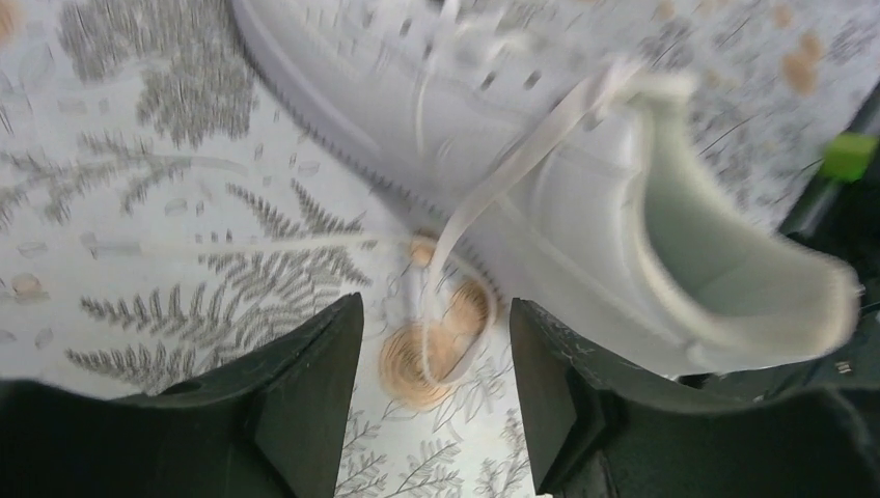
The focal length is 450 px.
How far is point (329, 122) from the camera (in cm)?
20.1
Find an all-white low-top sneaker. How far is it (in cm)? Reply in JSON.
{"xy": [521, 130], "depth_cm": 15.1}
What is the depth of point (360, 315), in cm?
15.2
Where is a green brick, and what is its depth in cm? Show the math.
Pixel: (851, 149)
Endpoints: (841, 180), (855, 134)
Size in pixels = sqrt((855 - 841)**2 + (180 - 134)**2) = 48 px
Real size ~ 3.7 cm
Distance = focal length * real size / size in pixels = 450 * 3.7 / 48 = 34.7 cm
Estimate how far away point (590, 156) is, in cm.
14.0
